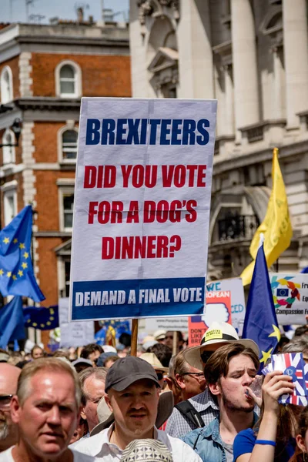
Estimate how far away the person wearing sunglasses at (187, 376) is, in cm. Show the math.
Endpoints: (181, 352), (195, 395)
Actual size ≈ 31.0 cm
Apparent size = sqrt((195 - 181)^2 + (395 - 352)^2) = 45 px
Focal length ≈ 1300 px
Distance from the camera = focal length * actual size / apparent size = 1300 * 31.0 / 45 = 895.6 cm
